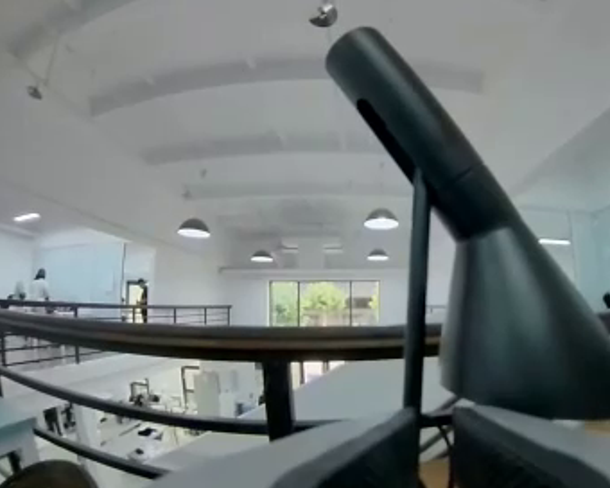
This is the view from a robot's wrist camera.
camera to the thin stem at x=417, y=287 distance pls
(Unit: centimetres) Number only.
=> 14.2
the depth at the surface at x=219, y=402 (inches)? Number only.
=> 277.3
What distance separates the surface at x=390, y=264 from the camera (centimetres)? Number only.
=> 681.9
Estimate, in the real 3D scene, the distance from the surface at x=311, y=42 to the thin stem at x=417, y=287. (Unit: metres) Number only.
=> 3.583
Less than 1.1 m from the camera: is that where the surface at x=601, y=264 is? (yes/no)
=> No
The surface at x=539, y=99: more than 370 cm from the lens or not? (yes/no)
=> No
